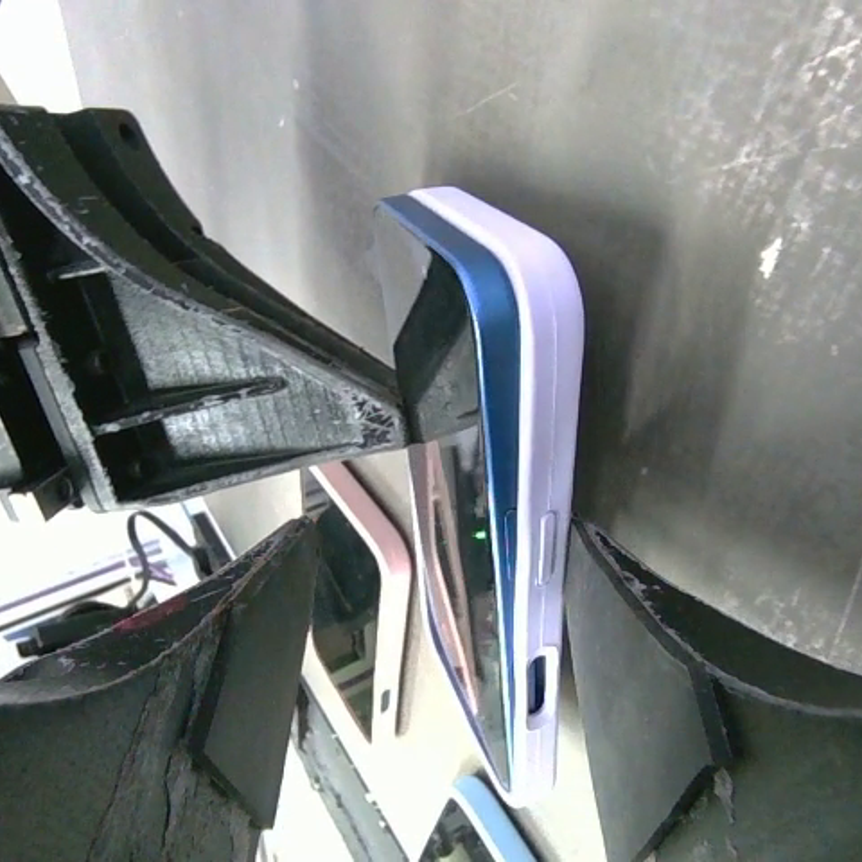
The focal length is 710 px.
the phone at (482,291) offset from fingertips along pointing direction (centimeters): 1.3
